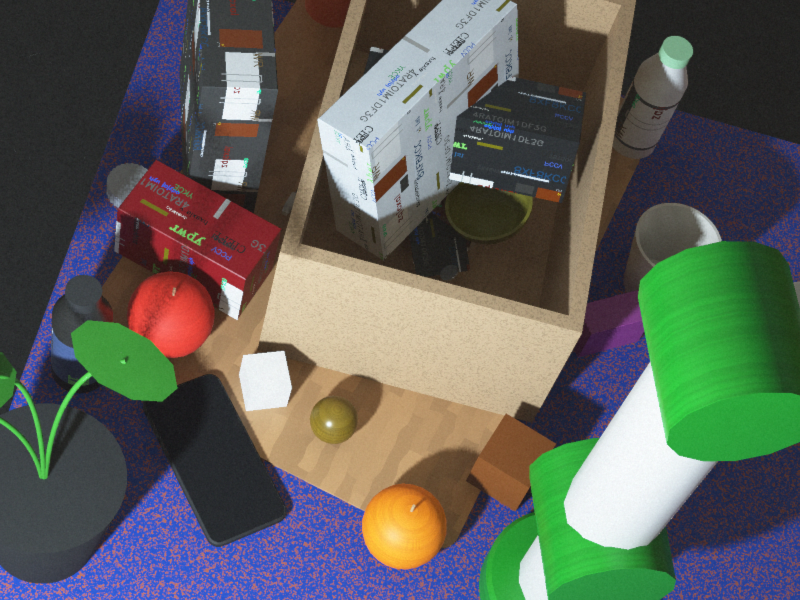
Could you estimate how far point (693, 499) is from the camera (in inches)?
61.78

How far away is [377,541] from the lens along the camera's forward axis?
1438mm

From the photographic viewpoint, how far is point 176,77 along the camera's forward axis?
1703 mm

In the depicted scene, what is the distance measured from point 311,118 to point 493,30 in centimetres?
28.4

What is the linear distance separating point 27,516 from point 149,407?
0.677ft

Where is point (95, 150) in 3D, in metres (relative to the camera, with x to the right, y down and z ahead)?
(-0.424, -0.208, 2.391)

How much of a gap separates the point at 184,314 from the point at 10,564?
26.2 centimetres

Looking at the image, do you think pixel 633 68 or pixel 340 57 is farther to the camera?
pixel 633 68

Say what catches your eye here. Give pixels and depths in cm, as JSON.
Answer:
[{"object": "bottle", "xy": [652, 99], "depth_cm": 167.2}, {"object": "cube", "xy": [265, 380], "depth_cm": 150.7}]

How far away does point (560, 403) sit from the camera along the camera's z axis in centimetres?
159.5

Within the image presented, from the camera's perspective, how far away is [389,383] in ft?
5.14

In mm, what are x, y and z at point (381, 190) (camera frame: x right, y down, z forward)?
(-16, -94, 1469)

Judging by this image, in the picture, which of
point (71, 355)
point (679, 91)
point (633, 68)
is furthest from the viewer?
point (633, 68)

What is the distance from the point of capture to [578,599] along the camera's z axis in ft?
4.43

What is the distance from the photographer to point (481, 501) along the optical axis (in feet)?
5.02

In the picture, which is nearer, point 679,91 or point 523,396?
point 523,396

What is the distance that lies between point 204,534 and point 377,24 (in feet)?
1.83

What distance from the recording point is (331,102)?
1506mm
